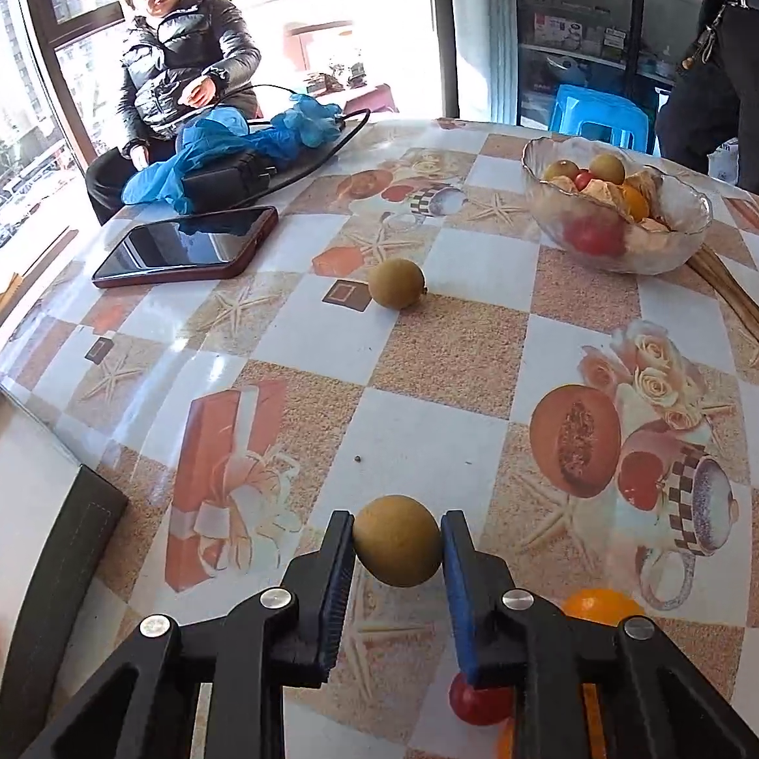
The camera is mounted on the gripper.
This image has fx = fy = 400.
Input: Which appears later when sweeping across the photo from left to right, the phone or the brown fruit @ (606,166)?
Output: The brown fruit.
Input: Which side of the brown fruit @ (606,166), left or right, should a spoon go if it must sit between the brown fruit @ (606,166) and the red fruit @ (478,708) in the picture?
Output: Left.
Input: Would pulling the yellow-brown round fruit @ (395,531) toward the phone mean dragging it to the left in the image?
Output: Yes.
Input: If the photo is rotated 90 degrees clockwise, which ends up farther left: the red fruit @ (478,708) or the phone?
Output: The red fruit.
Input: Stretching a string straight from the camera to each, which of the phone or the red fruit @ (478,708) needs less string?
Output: The red fruit.
